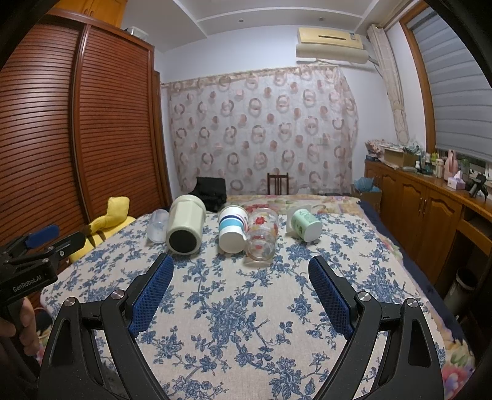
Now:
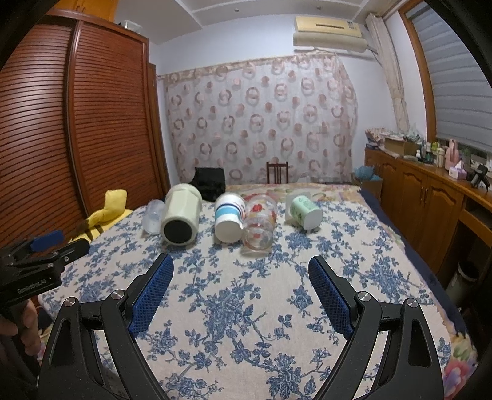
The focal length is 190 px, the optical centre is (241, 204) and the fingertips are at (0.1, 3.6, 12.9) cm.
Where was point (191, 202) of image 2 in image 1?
[195, 213]
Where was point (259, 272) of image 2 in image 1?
[262, 281]
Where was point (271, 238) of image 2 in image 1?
[272, 250]
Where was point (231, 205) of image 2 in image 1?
[235, 217]
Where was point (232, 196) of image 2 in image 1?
[236, 208]
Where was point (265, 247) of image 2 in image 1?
[267, 258]
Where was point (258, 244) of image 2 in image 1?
[260, 255]
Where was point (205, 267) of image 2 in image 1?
[209, 276]
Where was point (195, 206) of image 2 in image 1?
[199, 217]
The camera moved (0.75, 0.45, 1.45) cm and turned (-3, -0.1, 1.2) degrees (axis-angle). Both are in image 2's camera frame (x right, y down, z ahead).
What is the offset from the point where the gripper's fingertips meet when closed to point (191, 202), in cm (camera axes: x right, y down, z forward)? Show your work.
Same point in image 1: (195, 213)
Lens distortion: small
With the camera's turn undone = (195, 213) rotated by (3, 0.1, -1.2) degrees = (196, 204)
Shift in x = 196 - 191 = 5 px, too small to triangulate
Estimated depth: about 37.3 cm
Right of the camera: about -10.1 cm
Down from the camera: about -0.3 cm
From the fingertips = (right, down, depth) - fingertips = (-10.1, -0.3, 37.3) - (0.1, 3.6, 12.9) = (-10.2, -3.9, 24.4) cm
Between the fingers? no
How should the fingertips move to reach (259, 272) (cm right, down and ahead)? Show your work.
Same point in image 1: (262, 281)
Lens distortion: small
With the camera's turn undone = (262, 281) rotated by (3, 0.1, -1.2) degrees = (263, 269)
Shift in x = 263 - 259 = 4 px, too small to triangulate
Estimated depth: about 26.1 cm
Right of the camera: about 2.7 cm
Down from the camera: about 9.8 cm
From the fingertips = (right, down, depth) - fingertips = (2.7, 9.8, 26.1) - (0.1, 3.6, 12.9) = (2.6, 6.2, 13.2) cm
Between the fingers? no
